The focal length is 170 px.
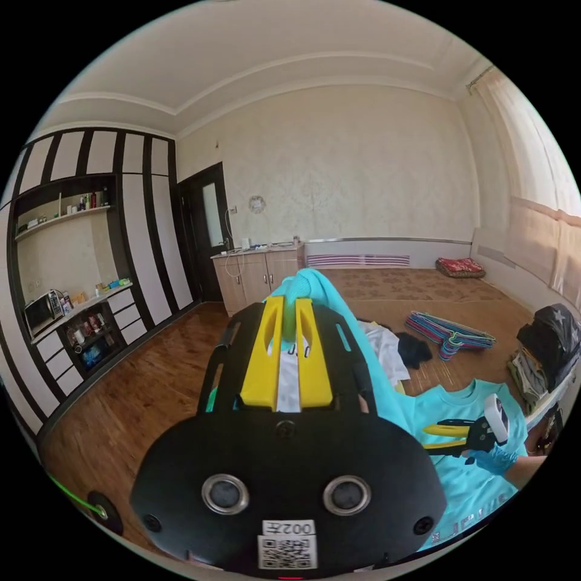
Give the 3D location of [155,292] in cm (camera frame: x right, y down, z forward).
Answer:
(-219.0, -5.3, 221.4)

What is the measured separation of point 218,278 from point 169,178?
83.04 inches

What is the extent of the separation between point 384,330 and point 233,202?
2486 millimetres

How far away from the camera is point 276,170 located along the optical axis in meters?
1.897

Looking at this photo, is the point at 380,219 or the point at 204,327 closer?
the point at 380,219

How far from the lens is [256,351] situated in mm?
79

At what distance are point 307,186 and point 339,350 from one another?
230.1cm

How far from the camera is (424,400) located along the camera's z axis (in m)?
0.431

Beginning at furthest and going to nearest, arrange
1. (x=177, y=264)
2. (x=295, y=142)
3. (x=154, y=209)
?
1. (x=177, y=264)
2. (x=154, y=209)
3. (x=295, y=142)

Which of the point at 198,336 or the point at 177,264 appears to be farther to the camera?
the point at 177,264

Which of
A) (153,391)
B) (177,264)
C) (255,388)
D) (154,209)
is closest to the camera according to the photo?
(255,388)

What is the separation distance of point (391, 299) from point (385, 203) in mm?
1304

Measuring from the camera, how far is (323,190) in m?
1.878

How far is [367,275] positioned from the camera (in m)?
1.838

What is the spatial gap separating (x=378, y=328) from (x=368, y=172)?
194.5cm

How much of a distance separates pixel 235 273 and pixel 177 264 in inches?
55.15

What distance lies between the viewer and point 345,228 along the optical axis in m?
2.007

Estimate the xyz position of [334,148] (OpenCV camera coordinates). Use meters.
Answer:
(0.515, -1.796, 1.608)

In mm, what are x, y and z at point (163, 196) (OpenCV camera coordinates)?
(-2173, -1660, 2093)

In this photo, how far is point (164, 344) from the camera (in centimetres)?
190.6

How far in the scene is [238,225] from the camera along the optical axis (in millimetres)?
2332

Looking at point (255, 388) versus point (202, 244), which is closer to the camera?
point (255, 388)

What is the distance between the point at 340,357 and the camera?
7.6 cm
